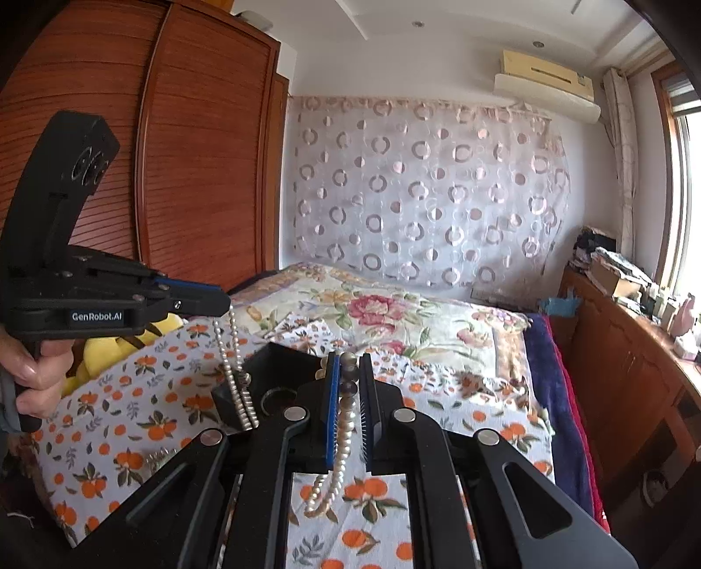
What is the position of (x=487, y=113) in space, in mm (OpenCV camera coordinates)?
(1039, -1367, 1490)

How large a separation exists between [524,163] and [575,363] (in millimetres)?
1443

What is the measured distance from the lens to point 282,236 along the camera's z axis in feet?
8.086

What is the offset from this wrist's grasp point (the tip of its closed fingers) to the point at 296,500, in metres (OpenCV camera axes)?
(-0.054, 0.171, 0.082)

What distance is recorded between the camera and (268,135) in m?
1.232

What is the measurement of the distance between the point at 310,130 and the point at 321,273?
141.8 centimetres

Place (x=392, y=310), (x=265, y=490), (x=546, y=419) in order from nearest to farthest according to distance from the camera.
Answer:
(x=265, y=490)
(x=546, y=419)
(x=392, y=310)

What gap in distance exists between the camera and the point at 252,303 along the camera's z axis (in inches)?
41.77

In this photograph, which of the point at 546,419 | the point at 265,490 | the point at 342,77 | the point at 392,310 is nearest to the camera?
the point at 265,490

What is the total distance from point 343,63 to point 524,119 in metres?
1.581

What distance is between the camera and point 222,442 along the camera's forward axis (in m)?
0.065

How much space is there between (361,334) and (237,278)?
728 mm

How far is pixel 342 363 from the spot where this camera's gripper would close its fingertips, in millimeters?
15

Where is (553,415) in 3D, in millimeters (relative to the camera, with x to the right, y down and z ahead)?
(652, 384, 614)

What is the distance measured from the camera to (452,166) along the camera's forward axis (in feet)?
5.755

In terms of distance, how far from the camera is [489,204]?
68.80 inches

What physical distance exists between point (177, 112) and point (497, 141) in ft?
6.566

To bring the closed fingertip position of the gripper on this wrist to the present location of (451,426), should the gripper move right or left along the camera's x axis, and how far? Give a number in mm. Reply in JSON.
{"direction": "right", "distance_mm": 136}

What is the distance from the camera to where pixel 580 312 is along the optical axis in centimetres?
130.4

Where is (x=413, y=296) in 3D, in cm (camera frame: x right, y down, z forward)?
(33.6, 0.5, 138.9)

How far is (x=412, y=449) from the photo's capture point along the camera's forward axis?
2.67 inches

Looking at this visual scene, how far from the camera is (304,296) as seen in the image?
128.2 cm

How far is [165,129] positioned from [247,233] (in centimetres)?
72.1

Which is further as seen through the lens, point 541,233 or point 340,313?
point 541,233

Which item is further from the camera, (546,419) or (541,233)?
(541,233)

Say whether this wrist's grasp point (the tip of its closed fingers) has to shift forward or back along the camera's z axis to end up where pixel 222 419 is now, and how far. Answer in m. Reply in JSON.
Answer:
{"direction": "forward", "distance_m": 0.163}

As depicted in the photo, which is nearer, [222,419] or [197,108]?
[222,419]
